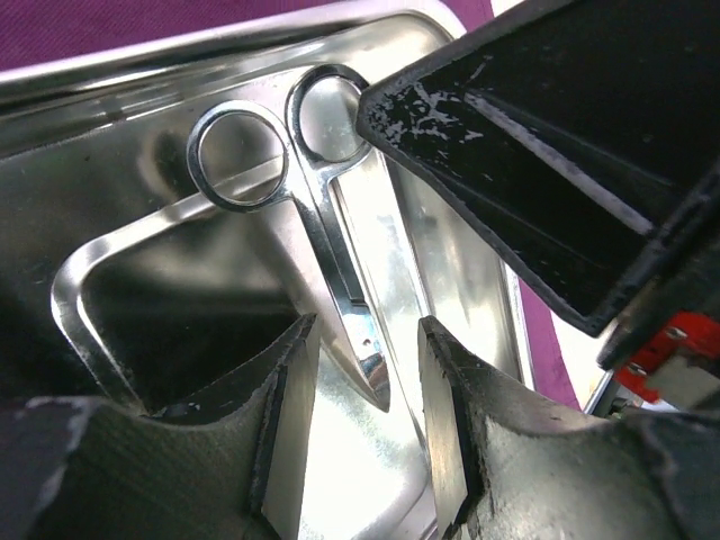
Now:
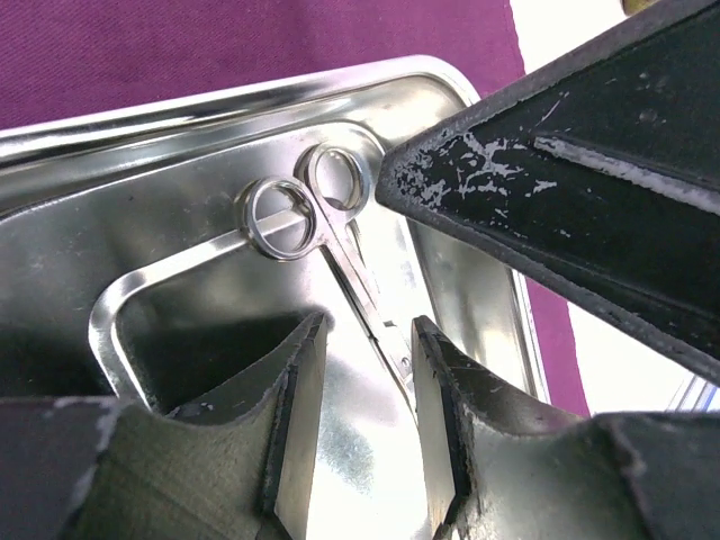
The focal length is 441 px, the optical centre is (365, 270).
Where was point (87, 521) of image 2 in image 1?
on the gripper
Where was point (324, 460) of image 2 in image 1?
hidden
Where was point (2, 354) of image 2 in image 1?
out of view
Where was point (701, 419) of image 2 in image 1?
on the gripper
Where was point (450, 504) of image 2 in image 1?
on the gripper
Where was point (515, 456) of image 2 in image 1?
on the gripper
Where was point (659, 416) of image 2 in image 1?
on the gripper
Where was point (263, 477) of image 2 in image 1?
on the gripper
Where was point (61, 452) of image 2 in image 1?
on the gripper
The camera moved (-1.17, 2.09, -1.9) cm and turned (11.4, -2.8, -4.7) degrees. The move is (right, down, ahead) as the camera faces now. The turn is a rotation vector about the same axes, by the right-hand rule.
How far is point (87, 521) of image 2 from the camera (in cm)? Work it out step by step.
In image 1: it moves with the camera, so can't triangulate
Estimated depth ~ 3.2 cm
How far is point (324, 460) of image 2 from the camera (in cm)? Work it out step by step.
In image 1: hidden, so can't triangulate
Estimated depth ~ 16.2 cm
